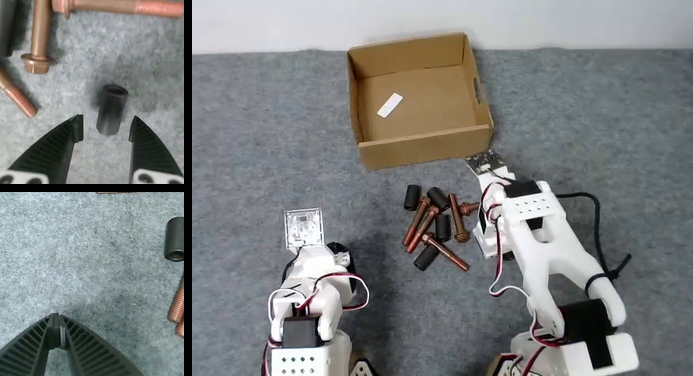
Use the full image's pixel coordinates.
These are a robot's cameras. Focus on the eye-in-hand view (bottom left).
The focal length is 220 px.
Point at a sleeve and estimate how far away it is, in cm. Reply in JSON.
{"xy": [176, 238], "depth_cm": 18.1}
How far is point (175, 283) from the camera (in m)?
0.183
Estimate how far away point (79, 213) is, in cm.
20.3
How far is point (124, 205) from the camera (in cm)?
21.0
